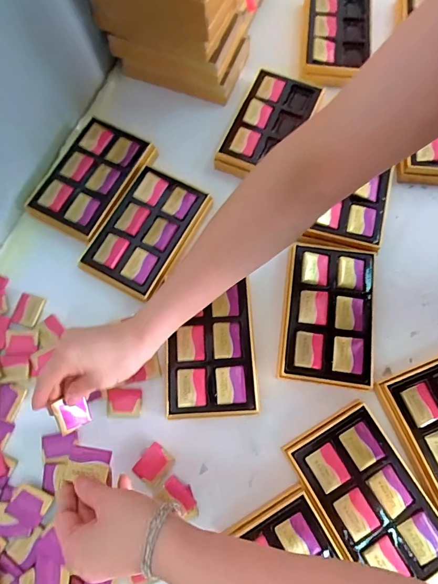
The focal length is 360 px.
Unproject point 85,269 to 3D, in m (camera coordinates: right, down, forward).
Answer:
(-0.167, -0.029, 0.450)

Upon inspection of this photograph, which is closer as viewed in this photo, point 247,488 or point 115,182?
point 247,488

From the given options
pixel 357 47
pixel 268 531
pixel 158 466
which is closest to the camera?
pixel 268 531

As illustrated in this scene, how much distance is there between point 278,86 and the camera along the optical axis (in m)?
0.518

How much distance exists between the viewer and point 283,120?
506mm

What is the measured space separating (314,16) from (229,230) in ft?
1.544

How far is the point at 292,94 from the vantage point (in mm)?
516

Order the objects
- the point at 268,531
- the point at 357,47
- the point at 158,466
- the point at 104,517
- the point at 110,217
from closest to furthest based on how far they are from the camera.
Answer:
the point at 104,517
the point at 268,531
the point at 158,466
the point at 110,217
the point at 357,47

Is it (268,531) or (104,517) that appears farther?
(268,531)

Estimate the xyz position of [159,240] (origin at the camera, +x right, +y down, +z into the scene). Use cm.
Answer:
(-7.4, -6.5, 45.3)

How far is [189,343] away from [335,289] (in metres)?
0.184

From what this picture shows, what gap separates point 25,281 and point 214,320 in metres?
0.262

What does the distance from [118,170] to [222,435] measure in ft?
1.187

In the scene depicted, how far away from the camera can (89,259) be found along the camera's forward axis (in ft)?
1.473

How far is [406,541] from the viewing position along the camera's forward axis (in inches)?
14.16

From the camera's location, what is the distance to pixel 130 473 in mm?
405

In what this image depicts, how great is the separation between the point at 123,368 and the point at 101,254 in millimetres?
174

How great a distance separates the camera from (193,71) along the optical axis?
1.662 feet

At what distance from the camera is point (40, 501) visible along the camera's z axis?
38.9cm

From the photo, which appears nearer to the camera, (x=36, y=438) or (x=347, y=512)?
(x=347, y=512)

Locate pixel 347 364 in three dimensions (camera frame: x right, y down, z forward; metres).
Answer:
(0.145, 0.082, 0.405)

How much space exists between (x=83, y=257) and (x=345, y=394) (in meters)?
0.358

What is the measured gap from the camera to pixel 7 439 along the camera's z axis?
418 millimetres
